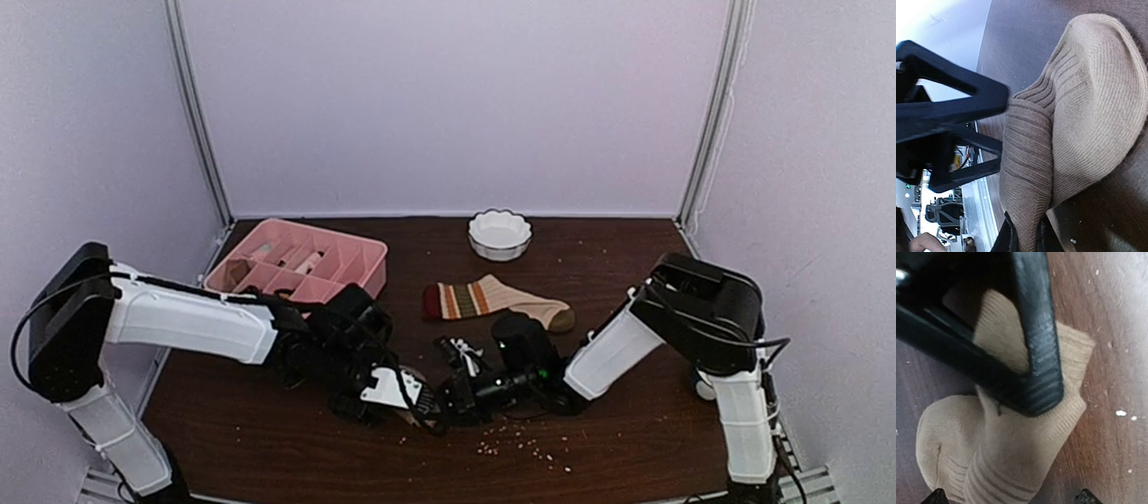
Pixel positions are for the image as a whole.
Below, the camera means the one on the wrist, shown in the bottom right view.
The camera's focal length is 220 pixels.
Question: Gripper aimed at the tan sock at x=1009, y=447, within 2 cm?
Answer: No

